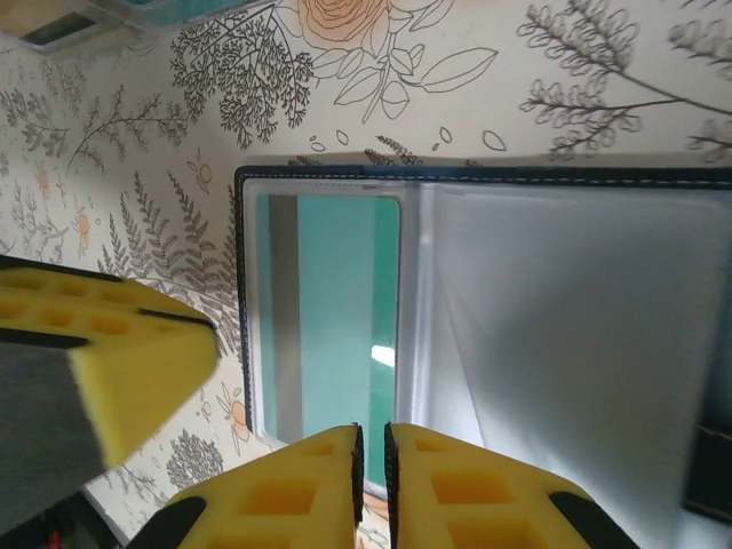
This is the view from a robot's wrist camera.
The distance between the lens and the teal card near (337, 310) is 13 centimeters.
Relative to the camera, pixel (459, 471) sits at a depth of 7 centimeters.
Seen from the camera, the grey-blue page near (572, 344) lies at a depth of 10 centimeters.
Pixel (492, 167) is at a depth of 11 centimeters.
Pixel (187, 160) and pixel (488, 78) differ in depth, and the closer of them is pixel (488, 78).
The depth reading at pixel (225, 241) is 18 centimeters.
